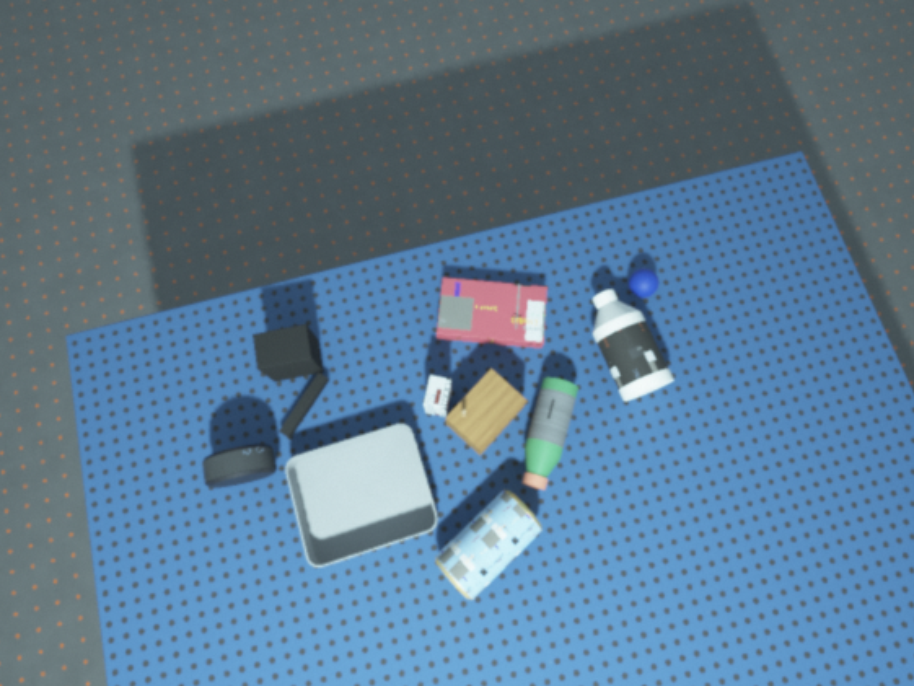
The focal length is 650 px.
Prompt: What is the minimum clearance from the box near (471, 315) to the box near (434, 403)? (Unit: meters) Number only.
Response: 0.07

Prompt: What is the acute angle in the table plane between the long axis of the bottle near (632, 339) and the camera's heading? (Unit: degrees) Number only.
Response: 22

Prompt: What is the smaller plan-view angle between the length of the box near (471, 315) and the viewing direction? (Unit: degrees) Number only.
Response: 85

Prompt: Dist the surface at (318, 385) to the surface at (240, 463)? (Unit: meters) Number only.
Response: 0.14

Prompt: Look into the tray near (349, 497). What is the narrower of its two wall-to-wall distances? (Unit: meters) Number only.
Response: 0.13

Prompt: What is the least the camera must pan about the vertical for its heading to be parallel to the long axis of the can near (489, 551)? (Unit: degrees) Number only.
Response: 47

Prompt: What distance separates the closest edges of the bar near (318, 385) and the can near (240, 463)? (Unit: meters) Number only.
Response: 0.02

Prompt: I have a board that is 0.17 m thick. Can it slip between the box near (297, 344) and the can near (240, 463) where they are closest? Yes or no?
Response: No.

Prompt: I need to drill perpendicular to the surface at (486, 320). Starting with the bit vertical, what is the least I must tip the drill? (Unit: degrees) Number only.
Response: 0

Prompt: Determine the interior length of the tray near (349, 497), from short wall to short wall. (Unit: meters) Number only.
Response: 0.16

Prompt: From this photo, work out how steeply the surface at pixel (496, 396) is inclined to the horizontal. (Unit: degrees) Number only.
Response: 0

